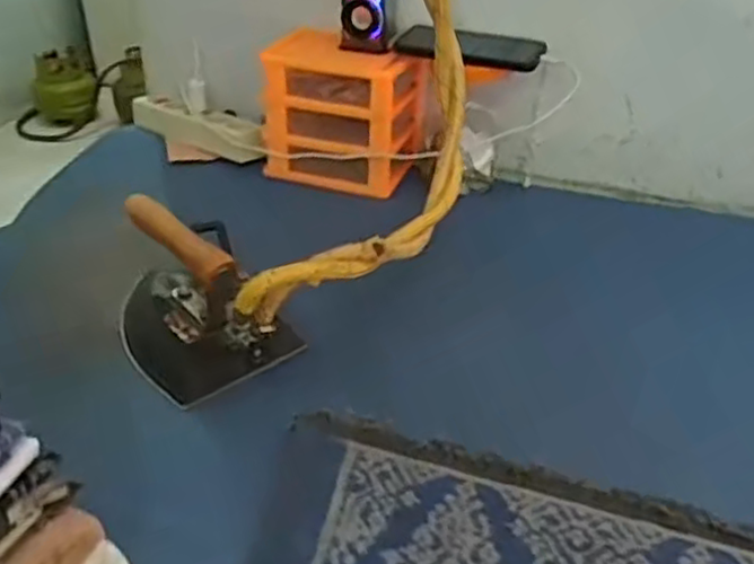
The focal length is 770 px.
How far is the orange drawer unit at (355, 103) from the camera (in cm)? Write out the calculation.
Opposite edges: (337, 33), (337, 191)
Actual size ≈ 19.8 cm
Size in pixels = 191 − 33 = 158 px
Distance = focal length × actual size ÷ size in pixels = 770 × 19.8 ÷ 158 = 96.5 cm
